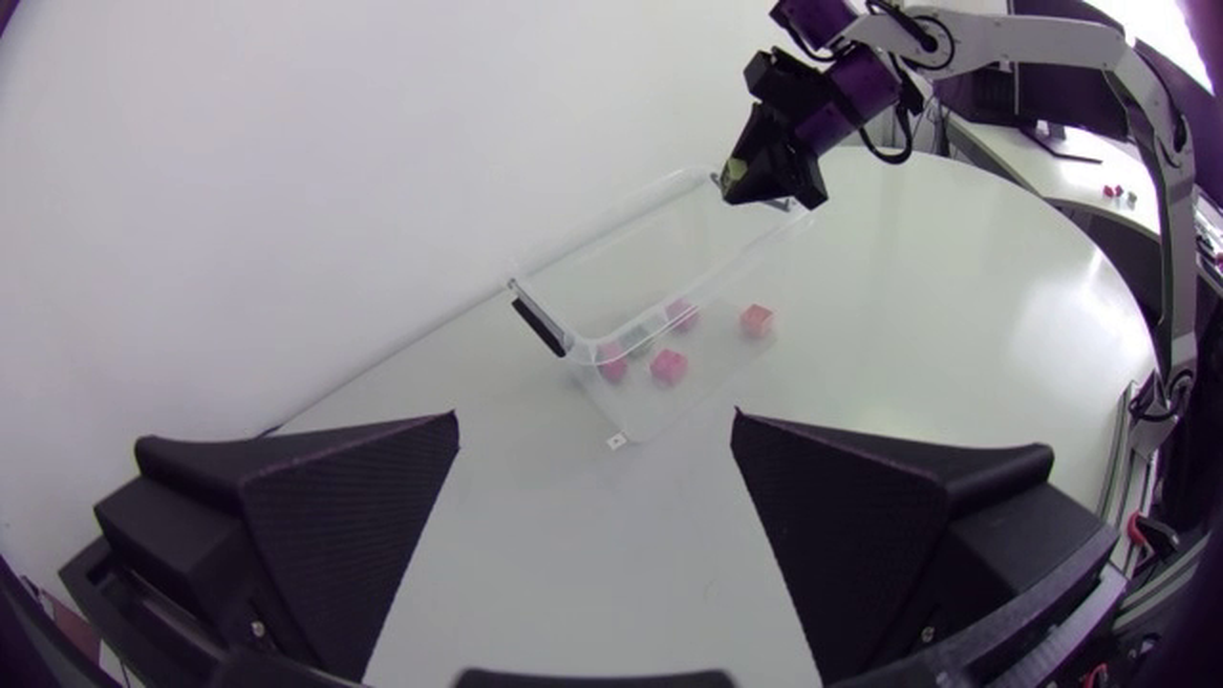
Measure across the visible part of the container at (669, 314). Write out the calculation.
Physical size ≈ 23.9 cm
Opposite edges: (619, 205), (743, 366)
Apparent size = sqrt((743 - 619)^2 + (366 - 205)^2) = 203 px
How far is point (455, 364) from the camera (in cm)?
61.5
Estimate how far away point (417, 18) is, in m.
0.469
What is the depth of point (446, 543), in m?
0.394
